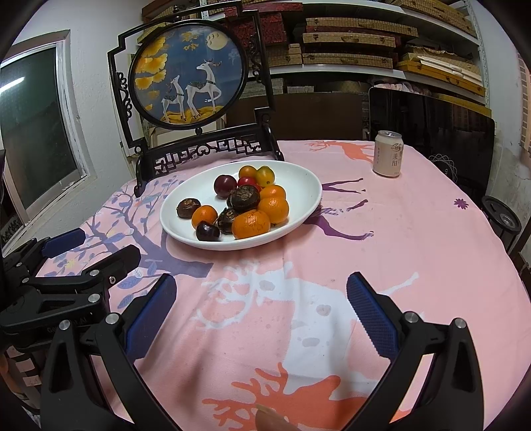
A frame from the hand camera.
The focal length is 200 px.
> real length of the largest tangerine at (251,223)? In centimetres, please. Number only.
4.4
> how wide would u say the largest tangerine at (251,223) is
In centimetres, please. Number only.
3.0
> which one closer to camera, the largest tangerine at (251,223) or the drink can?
largest tangerine
